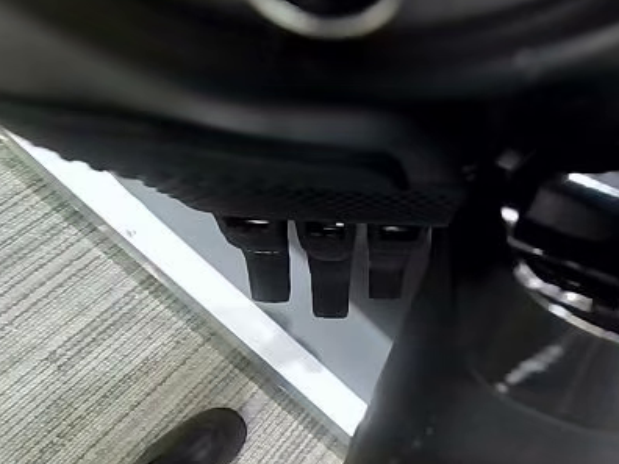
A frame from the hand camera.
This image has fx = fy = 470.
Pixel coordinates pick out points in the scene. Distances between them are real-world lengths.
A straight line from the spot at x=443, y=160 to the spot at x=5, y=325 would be 61.0 cm long.
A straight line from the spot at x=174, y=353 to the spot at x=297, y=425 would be 17.0 cm long.
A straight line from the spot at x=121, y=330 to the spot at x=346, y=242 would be 51.4 cm long.
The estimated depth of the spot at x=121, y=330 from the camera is 57.5 cm.
